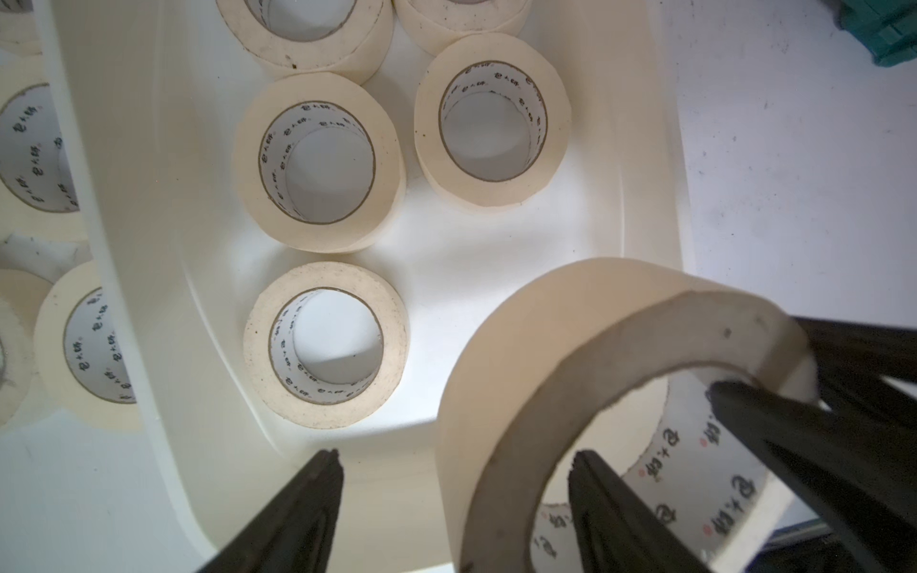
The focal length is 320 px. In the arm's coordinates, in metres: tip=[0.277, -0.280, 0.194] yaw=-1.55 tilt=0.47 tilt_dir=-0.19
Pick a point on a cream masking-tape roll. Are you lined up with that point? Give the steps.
Cream masking-tape roll: pixel (316, 156)
Where the gripper would land: (434, 346)
Offset right in the image ≈ -0.094 m
Offset up in the image ≈ 0.147 m
Image right, in the arm's axes = (cos(yaw), sin(yaw)) = (cos(-1.55), sin(-1.55)) = (0.021, -1.000)
Image up, in the arm's axes = (-sin(yaw), cos(yaw)) = (1.000, 0.021)
Move = offset right × image right + offset up × image up = -0.094 × (0.021, -1.000) + 0.147 × (1.000, 0.021) = (0.145, 0.097) m
Goal = tip + move = (0.277, -0.280) + (0.145, 0.097) = (0.422, -0.183) m
Length of the move = √(0.145² + 0.097²) = 0.174 m
Lined up (within 0.02 m)? 0.174 ≥ 0.02, so no
